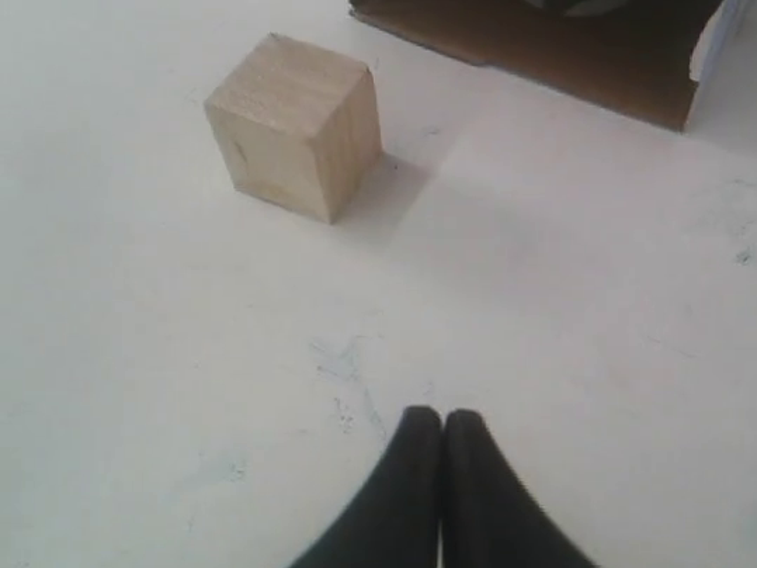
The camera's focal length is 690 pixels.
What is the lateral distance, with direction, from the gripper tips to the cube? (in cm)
Left: 7.3 cm
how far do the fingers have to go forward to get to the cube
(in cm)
Approx. 25.3 cm
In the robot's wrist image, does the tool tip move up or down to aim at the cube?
Up
